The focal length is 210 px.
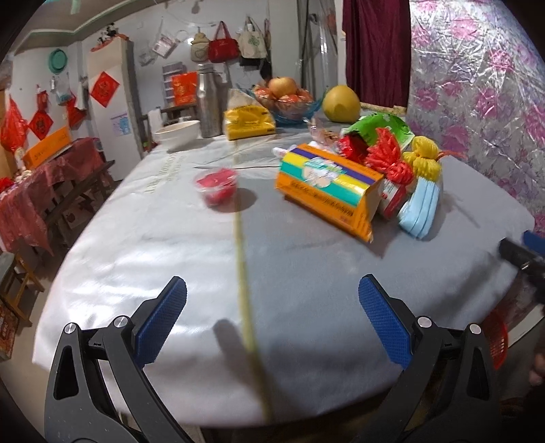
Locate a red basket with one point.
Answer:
(496, 337)

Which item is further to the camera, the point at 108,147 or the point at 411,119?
the point at 108,147

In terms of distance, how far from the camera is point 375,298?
89mm

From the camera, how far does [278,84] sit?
517mm

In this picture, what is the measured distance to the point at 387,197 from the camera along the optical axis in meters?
0.195

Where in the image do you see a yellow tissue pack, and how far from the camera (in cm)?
(249, 123), 48.1 cm

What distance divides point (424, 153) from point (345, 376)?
235 millimetres

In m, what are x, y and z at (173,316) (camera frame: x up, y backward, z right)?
(-0.049, -0.089, -0.051)

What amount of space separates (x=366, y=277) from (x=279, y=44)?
2516 millimetres

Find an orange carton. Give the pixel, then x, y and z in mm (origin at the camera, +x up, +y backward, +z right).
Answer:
(327,187), at (27, -181, 48)

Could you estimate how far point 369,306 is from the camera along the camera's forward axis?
9.6 centimetres

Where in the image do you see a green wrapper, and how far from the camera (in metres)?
[378, 123], 0.232 metres

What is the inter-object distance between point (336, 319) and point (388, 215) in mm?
127

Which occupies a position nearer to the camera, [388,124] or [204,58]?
[388,124]

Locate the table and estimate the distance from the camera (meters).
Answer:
(307, 290), 0.145 meters

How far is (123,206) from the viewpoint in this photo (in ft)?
0.846

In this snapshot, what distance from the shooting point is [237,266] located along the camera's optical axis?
0.167m

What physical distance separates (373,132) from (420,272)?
179 millimetres

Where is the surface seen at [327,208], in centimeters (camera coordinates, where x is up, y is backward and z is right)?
(0.9, -18.9, 5.0)

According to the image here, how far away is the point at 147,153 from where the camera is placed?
2.086 meters

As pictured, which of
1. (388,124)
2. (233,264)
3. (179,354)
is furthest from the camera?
(388,124)

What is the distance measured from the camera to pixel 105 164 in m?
1.349

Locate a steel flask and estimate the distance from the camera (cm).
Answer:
(208, 102), 48.1 cm
